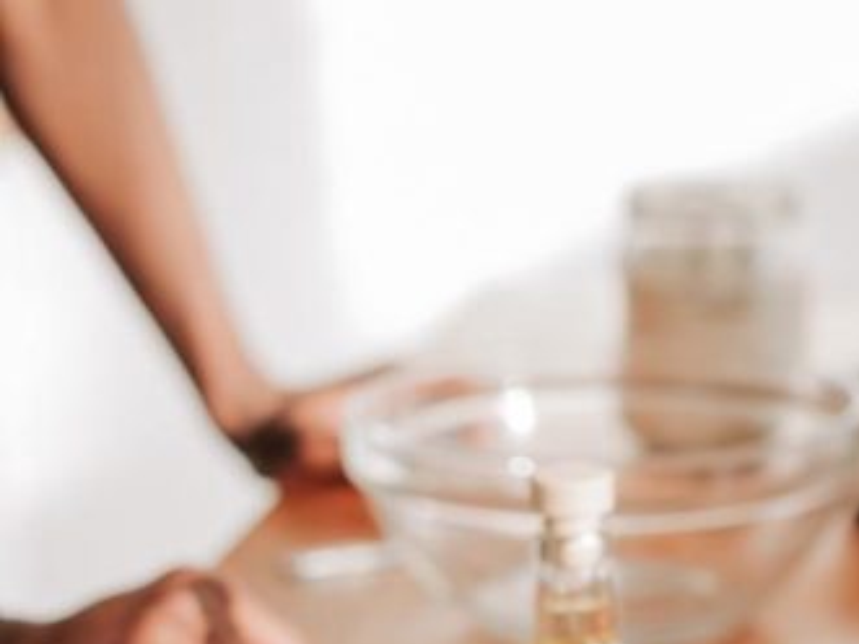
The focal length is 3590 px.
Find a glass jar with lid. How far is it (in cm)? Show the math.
Location: (714, 286)
Opposite edges: (681, 442), (725, 183)
Size in pixels = sqrt((725 - 681)**2 + (442 - 183)**2) = 263 px
Real size ~ 14.0 cm
Distance = focal length * real size / size in pixels = 3590 * 14.0 / 263 = 191.1 cm
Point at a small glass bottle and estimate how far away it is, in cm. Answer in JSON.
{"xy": [574, 616], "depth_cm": 137.4}
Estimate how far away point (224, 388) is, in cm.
208.6
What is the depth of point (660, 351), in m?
1.893
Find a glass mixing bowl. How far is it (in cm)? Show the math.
Location: (663, 463)
Opposite edges: (351, 479), (849, 494)
Size in pixels = sqrt((849 - 351)**2 + (494 - 479)**2) = 498 px
Real size ~ 23.7 cm
Distance = focal length * real size / size in pixels = 3590 * 23.7 / 498 = 170.8 cm
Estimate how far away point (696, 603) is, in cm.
168.1
